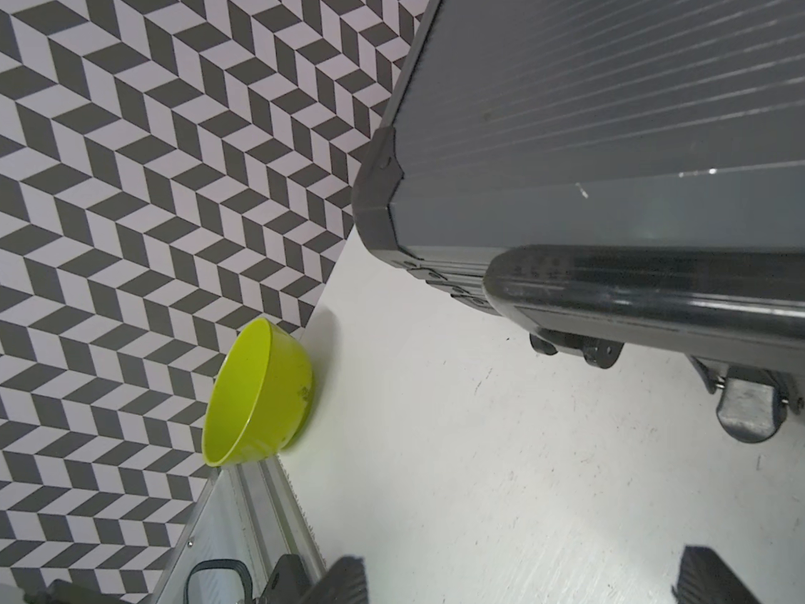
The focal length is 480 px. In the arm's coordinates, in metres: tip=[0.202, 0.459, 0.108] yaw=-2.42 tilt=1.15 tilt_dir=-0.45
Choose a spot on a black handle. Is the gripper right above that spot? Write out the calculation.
Black handle: at (772, 301)
Where the gripper would land: (696, 587)
Error right in the picture: about 0.059 m
Error up in the picture: about 0.036 m
Picture right, in the arm's axes = (cos(yaw), sin(yaw)) = (cos(-2.42), sin(-2.42)) = (-0.751, -0.661)
Picture up, in the arm's axes = (-sin(yaw), cos(yaw)) = (0.661, -0.751)
Move = error right * picture right + error up * picture up = 0.059 * (-0.751, -0.661) + 0.036 * (0.661, -0.751) = (-0.021, -0.066) m
Target = tip + move = (0.202, 0.459) + (-0.021, -0.066) = (0.181, 0.393) m
Distance to move = sqrt((-0.021)^2 + (-0.066)^2) = 0.069 m
Lined up (within 0.02 m)? 0.069 >= 0.02, so no
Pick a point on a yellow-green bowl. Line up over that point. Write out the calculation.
Yellow-green bowl: at (261, 394)
Where the gripper would land: (696, 587)
Error right in the picture: about -0.275 m
Error up in the picture: about 0.118 m
Picture right, in the arm's axes = (cos(yaw), sin(yaw)) = (cos(-2.42), sin(-2.42)) = (-0.751, -0.661)
Picture up, in the arm's axes = (-sin(yaw), cos(yaw)) = (0.661, -0.751)
Move = error right * picture right + error up * picture up = -0.275 * (-0.751, -0.661) + 0.118 * (0.661, -0.751) = (0.285, 0.093) m
Target = tip + move = (0.202, 0.459) + (0.285, 0.093) = (0.487, 0.552) m
Distance to move = sqrt(0.285^2 + 0.093^2) = 0.300 m
Already lined up (within 0.02 m)? 0.300 >= 0.02, so no
